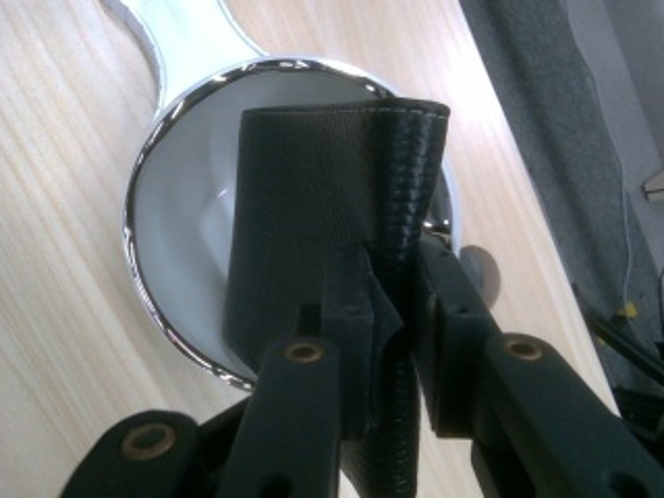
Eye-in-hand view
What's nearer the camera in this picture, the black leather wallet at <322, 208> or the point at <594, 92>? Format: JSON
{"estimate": "black leather wallet at <322, 208>"}
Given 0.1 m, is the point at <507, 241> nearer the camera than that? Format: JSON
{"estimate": false}
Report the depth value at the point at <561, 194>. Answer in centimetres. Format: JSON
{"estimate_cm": 136.0}
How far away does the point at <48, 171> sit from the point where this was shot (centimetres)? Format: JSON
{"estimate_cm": 21.6}
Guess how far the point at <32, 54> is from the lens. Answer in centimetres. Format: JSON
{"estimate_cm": 21.7}
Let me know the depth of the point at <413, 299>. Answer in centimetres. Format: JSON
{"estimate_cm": 9.4}
